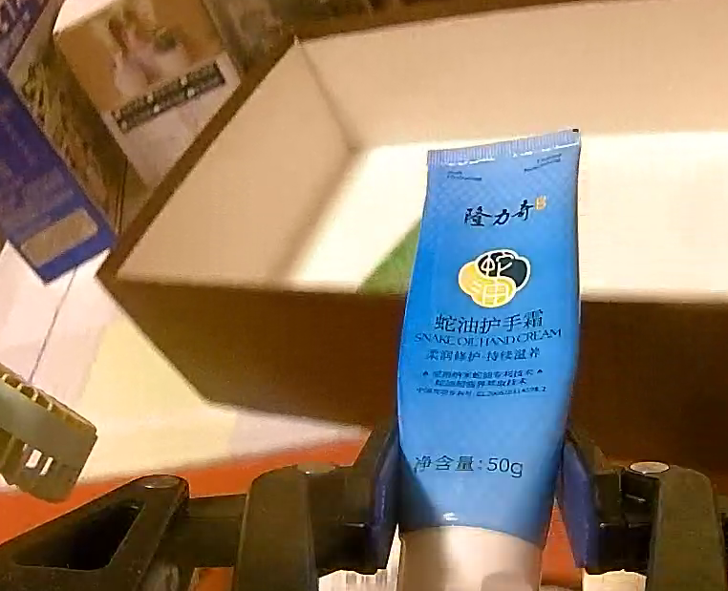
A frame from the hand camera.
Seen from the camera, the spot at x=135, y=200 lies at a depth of 26 inches.
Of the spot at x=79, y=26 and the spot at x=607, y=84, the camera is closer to the spot at x=607, y=84.
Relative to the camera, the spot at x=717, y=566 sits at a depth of 3 inches.
